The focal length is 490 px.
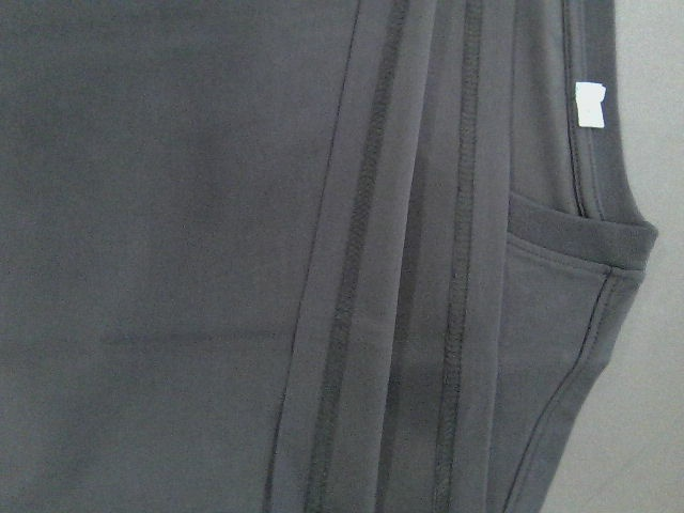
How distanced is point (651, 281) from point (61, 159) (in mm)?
247

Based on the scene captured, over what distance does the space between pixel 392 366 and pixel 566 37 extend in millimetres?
157

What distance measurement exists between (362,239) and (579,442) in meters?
0.124

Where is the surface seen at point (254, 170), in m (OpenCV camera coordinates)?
(-0.036, -0.034, 0.199)

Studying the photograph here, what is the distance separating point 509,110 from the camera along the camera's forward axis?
0.207 meters

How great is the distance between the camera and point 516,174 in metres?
0.207

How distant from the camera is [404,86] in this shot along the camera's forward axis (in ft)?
0.671

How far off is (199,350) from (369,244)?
0.260ft

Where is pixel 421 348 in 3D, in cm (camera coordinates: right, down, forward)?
(3.2, 3.8, 20.0)

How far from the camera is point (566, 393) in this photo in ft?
0.671

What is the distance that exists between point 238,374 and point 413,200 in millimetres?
99

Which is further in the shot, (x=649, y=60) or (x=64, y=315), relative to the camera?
(x=649, y=60)

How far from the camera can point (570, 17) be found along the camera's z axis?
0.690 feet

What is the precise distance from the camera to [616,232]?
20.8 centimetres

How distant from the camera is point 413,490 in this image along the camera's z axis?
0.198 m

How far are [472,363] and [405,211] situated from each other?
0.224ft

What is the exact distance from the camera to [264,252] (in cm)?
19.8

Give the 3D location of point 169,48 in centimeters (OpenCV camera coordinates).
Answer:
(-7.0, -8.3, 19.9)

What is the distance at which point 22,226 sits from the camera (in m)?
0.192
